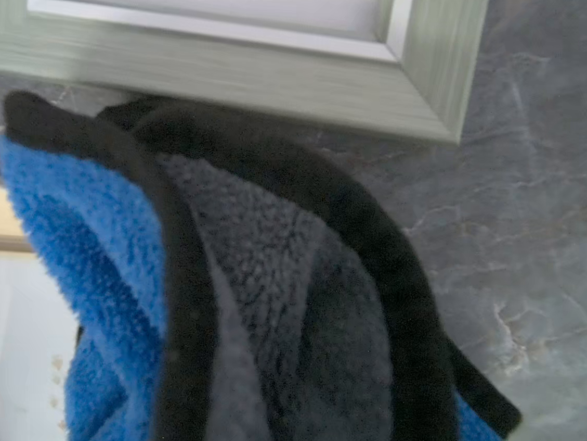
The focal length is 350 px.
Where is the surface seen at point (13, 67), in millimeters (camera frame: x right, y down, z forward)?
(-85, -43, 95)

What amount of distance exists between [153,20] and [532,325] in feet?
0.495

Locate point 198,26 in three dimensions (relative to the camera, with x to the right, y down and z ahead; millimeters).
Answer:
(-29, -54, 99)

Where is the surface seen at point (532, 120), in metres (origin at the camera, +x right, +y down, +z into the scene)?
(0.073, -0.029, 0.114)

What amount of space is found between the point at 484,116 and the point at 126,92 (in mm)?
119

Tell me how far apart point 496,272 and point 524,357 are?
29mm

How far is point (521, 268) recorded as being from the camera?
0.122m

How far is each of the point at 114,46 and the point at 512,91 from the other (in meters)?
0.122

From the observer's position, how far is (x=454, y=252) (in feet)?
0.398

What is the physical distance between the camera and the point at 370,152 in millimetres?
117

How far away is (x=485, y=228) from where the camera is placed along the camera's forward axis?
12.0cm

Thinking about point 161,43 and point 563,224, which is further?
point 563,224

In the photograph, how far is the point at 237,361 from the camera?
0.176 feet

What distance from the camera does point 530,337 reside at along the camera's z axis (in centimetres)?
12.5

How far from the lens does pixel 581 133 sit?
11.4 cm

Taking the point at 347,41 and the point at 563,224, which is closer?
the point at 347,41

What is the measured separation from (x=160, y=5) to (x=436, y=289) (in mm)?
123

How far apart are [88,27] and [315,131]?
7.6 centimetres

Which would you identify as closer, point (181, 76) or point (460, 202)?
point (181, 76)

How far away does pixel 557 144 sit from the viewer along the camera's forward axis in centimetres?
11.5

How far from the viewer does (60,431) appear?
0.423 ft
